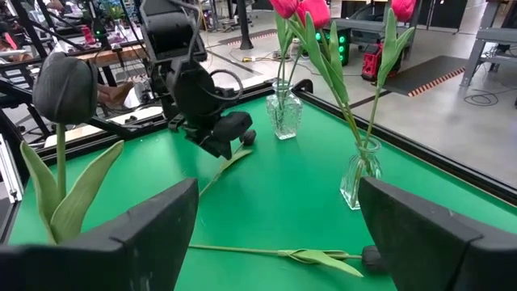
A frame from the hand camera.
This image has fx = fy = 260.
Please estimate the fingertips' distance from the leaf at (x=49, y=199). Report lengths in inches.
6.9

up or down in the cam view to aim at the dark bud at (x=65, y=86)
up

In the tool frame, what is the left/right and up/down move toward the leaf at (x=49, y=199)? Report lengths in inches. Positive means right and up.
[-6.2, -1.7]

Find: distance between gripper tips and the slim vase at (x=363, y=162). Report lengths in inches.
13.4

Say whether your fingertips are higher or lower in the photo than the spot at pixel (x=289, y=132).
lower

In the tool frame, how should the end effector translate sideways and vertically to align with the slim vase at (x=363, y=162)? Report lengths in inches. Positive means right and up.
[6.1, -4.5]

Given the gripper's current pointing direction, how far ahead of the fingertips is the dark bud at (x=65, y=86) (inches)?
2.8

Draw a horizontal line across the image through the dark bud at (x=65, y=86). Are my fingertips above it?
no

